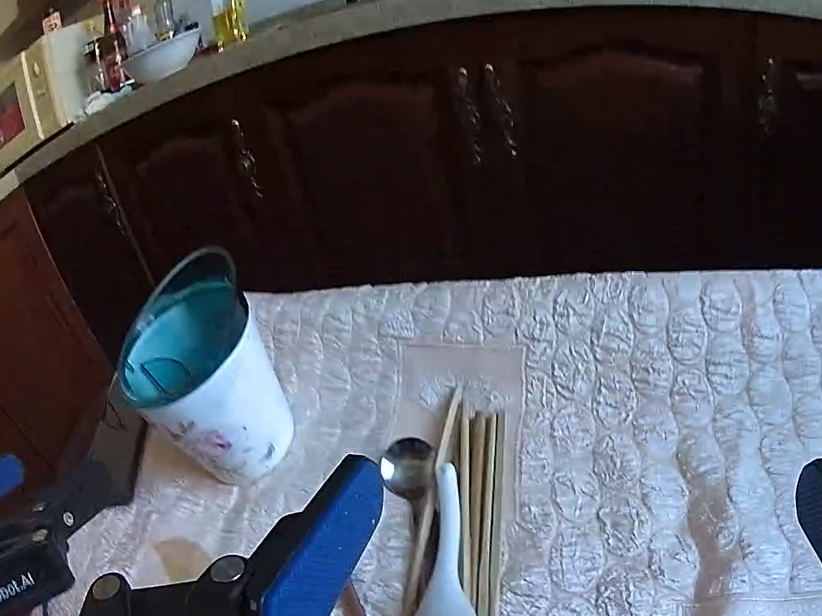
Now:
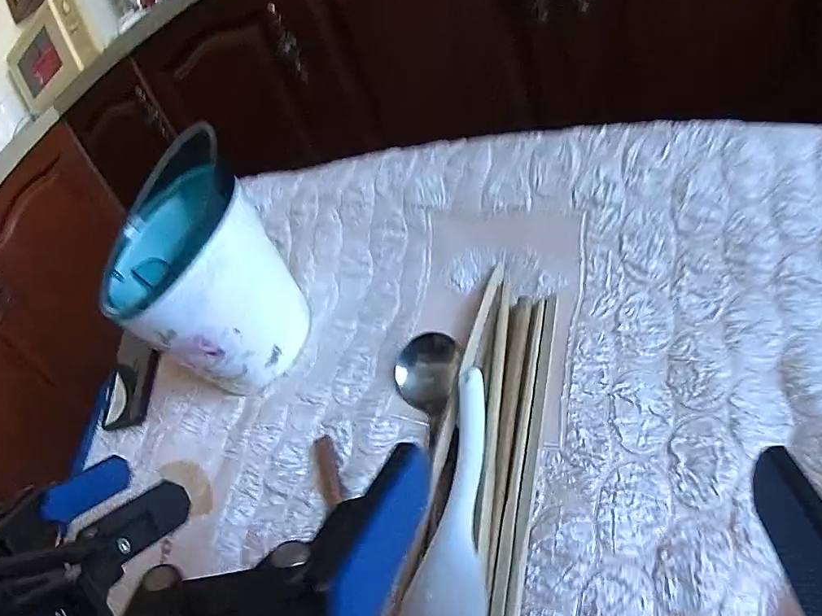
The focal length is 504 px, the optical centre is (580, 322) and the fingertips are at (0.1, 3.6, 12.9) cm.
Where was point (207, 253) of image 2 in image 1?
[229, 361]
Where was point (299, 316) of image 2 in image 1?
[286, 421]
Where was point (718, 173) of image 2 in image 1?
[625, 314]
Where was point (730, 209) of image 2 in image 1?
[635, 341]
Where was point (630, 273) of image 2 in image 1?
[560, 392]
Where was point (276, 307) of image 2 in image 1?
[272, 411]
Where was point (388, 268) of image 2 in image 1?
[364, 386]
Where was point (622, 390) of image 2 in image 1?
[559, 477]
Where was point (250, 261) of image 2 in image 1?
[257, 371]
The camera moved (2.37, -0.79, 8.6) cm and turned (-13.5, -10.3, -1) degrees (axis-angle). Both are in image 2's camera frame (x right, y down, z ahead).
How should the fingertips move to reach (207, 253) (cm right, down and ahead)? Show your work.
Match in image 1: (229, 361)
Lens distortion: too large to triangulate
Depth by eye ≈ 20.6 cm
Right of the camera ≈ -19.3 cm
Down from the camera ≈ -3.6 cm
Offset = (right, down, depth) - fingertips = (-19.3, -3.6, 20.6) - (0.1, 3.6, 12.9) = (-19.4, -7.2, 7.7) cm
Between the fingers? no
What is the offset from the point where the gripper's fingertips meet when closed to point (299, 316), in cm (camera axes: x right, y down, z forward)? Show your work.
Match in image 1: (286, 421)
Lens distortion: too large to triangulate
Depth by eye ≈ 29.9 cm
Right of the camera ≈ -18.8 cm
Down from the camera ≈ -0.4 cm
Offset = (right, down, depth) - fingertips = (-18.8, -0.4, 29.9) - (0.1, 3.6, 12.9) = (-18.9, -4.0, 17.0) cm
Between the fingers? no
